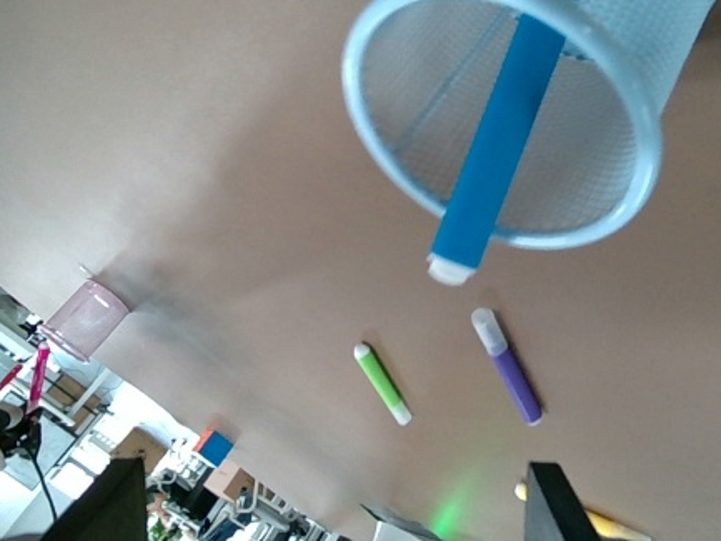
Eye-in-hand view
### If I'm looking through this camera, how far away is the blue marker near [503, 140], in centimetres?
18.5 centimetres

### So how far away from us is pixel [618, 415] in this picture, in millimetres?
449 millimetres

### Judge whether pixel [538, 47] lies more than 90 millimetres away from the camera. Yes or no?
yes

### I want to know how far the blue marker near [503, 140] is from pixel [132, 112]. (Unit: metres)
0.386 metres

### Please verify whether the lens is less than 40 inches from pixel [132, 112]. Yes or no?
yes

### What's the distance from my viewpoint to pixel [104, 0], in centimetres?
39.9 centimetres

